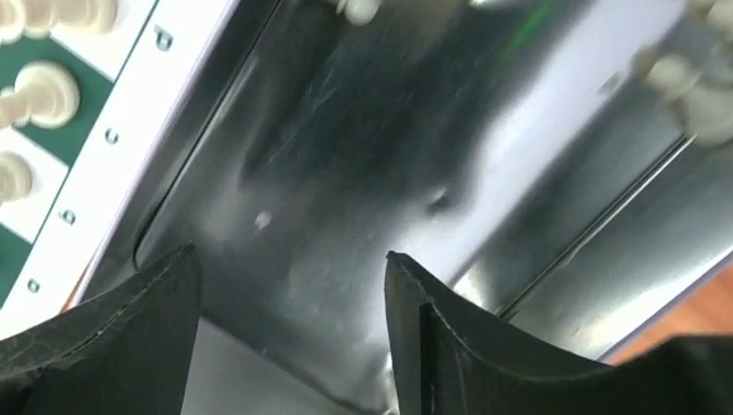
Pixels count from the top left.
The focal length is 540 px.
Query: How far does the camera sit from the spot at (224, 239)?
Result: 7.2 inches
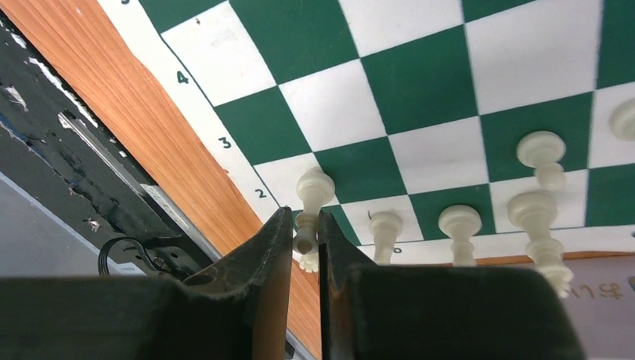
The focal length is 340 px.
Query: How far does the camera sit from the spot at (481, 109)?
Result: 5.1 inches
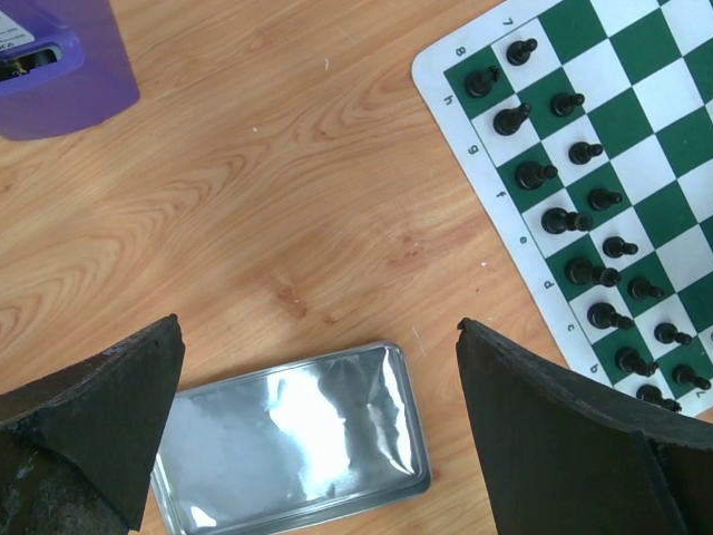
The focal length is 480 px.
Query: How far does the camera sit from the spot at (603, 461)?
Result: 3.0 inches
